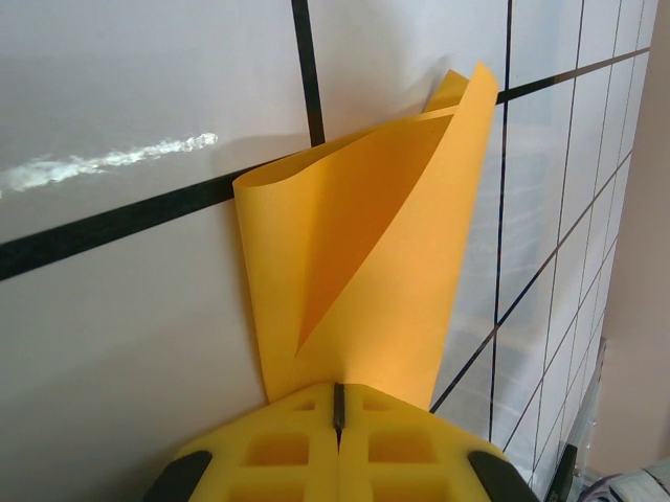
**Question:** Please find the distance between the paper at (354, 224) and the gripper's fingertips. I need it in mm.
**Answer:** 42 mm.

